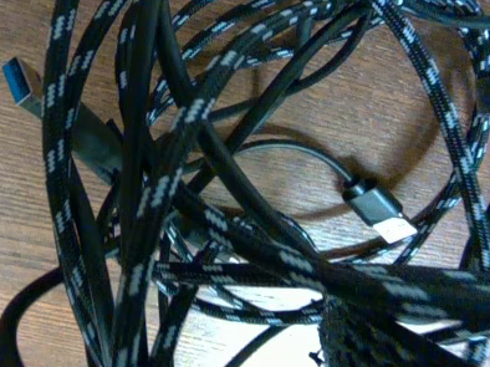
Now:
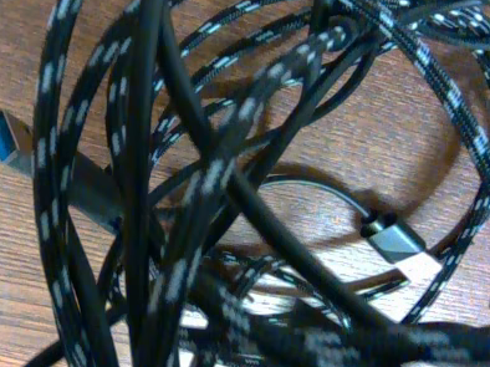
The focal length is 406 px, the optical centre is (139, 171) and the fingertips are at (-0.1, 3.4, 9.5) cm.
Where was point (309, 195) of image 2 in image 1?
[295, 161]
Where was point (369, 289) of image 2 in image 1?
[350, 256]
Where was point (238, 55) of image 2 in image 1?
[234, 21]
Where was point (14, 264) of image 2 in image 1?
[31, 207]
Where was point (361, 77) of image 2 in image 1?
[350, 50]
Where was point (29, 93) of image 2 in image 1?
[44, 40]
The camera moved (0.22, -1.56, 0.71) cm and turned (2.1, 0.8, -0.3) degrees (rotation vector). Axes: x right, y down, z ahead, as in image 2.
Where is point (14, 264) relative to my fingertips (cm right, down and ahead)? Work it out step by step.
Match in image 1: (31, 207)
Lens distortion: small
Corrected for the turn = (31, 207) rotated by (-2.1, -0.8, 0.3) degrees = (24, 222)
Parallax in y = 222 − 264 = -42 px
Pixels from centre = 222 − 171 = 51 px
Depth = (focal length × move down − pixels from centre × move ahead) / parallax = (406 × (-1.56) − 51 × 0.71) / (-42) = (-633.36 − 36.21) / (-42) = -669.57 / (-42) = 15.9 cm
Right of the camera = (x − centre x) × depth / focal length = (14 − 139) × 15.9 / 406 = -4.9 cm
Down from the camera = (y − centre y) × depth / focal length = (264 − 171) × 15.9 / 406 = 3.6 cm
Offset = (right, down, depth) − fingertips = (-4.9, 3.6, 15.9) − (-0.1, 3.4, 9.5) = (-4.8, 0.2, 6.4) cm
Would closing now pinch that exact spot? no
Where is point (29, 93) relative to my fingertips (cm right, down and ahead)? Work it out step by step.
Match in image 1: (44, 40)
Lens distortion: small
Corrected for the turn = (44, 40) rotated by (-2.1, -0.8, 0.3) degrees = (40, 55)
Parallax in y = 55 − 93 = -38 px
Pixels from centre = 55 − 171 = -116 px
Depth = (focal length × move down − pixels from centre × move ahead) / parallax = (406 × (-1.56) − (-116) × 0.71) / (-38) = (-633.36 − (-82.36)) / (-38) = -551 / (-38) = 14.5 cm
Right of the camera = (x − centre x) × depth / focal length = (29 − 139) × 14.5 / 406 = -3.9 cm
Down from the camera = (y − centre y) × depth / focal length = (93 − 171) × 14.5 / 406 = -2.8 cm
Offset = (right, down, depth) − fingertips = (-3.9, -2.8, 14.5) − (-0.1, 3.4, 9.5) = (-3.8, -6.2, 5.0) cm
Would closing now pinch that exact spot? no
